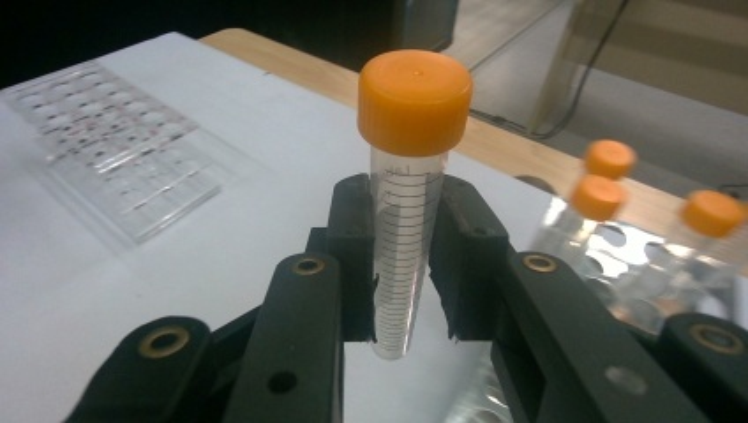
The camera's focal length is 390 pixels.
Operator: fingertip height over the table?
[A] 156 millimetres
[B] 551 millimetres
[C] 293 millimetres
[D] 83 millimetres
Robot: [A] 156 millimetres
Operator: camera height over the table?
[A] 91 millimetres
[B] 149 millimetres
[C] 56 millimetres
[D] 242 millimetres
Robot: [D] 242 millimetres
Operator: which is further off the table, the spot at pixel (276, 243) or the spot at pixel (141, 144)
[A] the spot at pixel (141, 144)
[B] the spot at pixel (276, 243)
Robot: [A] the spot at pixel (141, 144)
